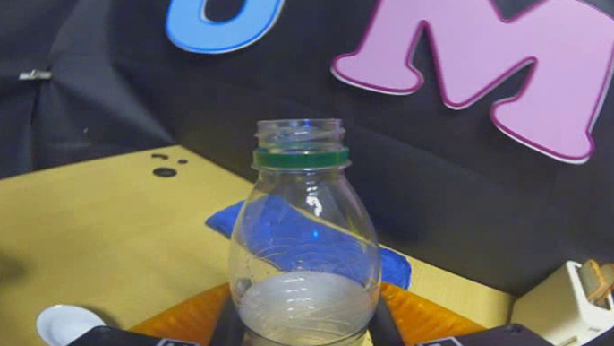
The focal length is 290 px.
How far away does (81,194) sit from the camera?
0.416 m

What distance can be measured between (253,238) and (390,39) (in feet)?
1.247

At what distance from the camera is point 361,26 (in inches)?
14.83

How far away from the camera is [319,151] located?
10.0 centimetres

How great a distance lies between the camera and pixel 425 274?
1.423ft

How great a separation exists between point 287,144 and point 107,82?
2.506 feet

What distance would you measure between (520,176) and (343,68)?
1.019 feet

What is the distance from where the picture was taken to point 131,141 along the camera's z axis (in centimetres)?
68.6

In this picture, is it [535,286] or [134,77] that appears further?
[134,77]

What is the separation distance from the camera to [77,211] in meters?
0.373

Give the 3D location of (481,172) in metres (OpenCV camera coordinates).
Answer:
(0.249, -0.007, 0.370)

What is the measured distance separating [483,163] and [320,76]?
282 mm

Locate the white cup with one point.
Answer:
(67, 324)

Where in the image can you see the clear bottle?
(303, 255)

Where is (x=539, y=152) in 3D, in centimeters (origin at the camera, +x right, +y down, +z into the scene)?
(32.2, -4.3, 31.5)

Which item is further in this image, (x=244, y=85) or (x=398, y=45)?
(x=244, y=85)

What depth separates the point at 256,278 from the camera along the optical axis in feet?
0.328

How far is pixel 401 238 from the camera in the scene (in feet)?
1.554

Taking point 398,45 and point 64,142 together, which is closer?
point 398,45
